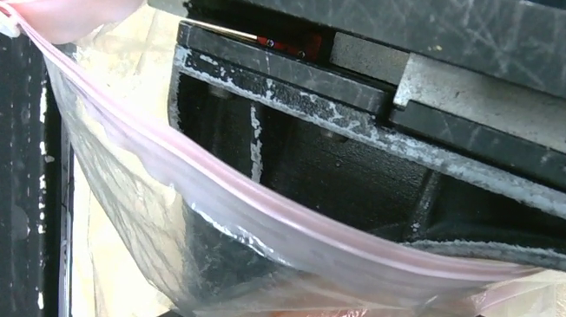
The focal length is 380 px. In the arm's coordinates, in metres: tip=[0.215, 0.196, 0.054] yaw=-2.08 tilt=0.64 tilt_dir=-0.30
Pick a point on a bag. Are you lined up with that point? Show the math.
Bag: at (330, 310)
Spot straight below the gripper: (316, 291)
Offset right in the picture ≈ 0.011 m
Offset up in the picture ≈ 0.017 m, after correcting for the viewing angle (in raw pixels, the point is below the landing spot)
Picture right, in the arm's axes = (cos(yaw), sin(yaw)) = (cos(-2.08), sin(-2.08)) = (-0.487, -0.873)
Picture up, in the arm's axes = (-sin(yaw), cos(yaw)) = (0.873, -0.487)
Move = offset right * picture right + offset up * picture up = 0.011 * (-0.487, -0.873) + 0.017 * (0.873, -0.487) = (0.009, -0.018) m
Target = tip + move = (0.215, 0.196) + (0.009, -0.018) = (0.224, 0.178) m
Length of the move = sqrt(0.009^2 + (-0.018)^2) = 0.02012 m
Lined up (within 0.02 m)? 0.02012 >= 0.02, so no
